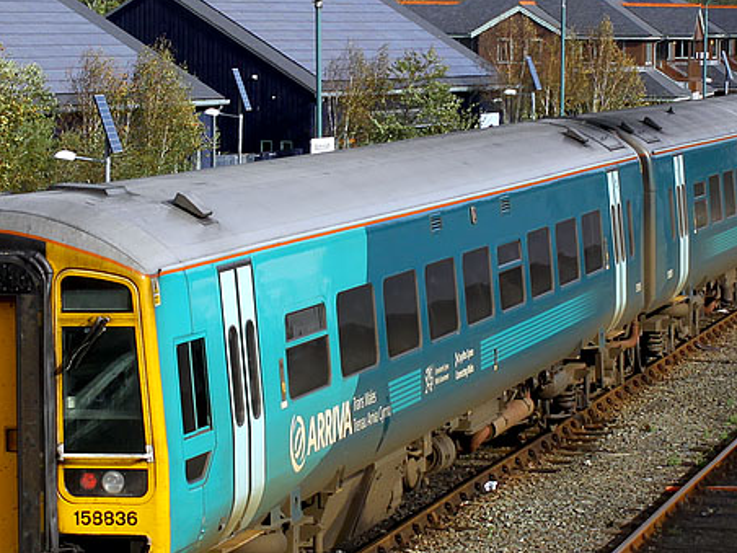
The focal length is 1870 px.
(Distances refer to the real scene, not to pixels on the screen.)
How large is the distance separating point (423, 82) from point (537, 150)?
24.0 metres

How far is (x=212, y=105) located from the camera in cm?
4335

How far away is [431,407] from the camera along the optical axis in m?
15.8

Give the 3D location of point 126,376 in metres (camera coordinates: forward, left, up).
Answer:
(10.93, 1.42, -0.58)

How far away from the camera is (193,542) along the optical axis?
11.4 metres

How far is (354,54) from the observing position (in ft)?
156

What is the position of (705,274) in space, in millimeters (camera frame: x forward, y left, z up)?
(25822, -4649, 22)

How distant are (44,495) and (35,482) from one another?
0.10 m

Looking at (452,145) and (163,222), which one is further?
(452,145)

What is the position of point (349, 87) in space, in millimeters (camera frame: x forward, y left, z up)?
(45576, 459, 4615)

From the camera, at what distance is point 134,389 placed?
35.9 feet

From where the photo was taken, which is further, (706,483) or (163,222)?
(706,483)

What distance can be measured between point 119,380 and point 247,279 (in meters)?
1.66

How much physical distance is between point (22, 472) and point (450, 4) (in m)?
67.2

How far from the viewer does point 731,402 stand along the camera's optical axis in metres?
22.3

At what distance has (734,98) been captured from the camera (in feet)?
100

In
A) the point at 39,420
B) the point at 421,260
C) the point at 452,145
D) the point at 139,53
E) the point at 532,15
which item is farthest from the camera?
the point at 532,15

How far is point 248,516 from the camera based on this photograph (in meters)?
12.3

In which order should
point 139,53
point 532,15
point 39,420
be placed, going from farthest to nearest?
point 532,15 → point 139,53 → point 39,420

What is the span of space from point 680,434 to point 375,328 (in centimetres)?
700

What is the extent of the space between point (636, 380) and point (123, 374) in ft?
44.8

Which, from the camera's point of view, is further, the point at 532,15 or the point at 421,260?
the point at 532,15

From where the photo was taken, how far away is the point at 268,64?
160 ft
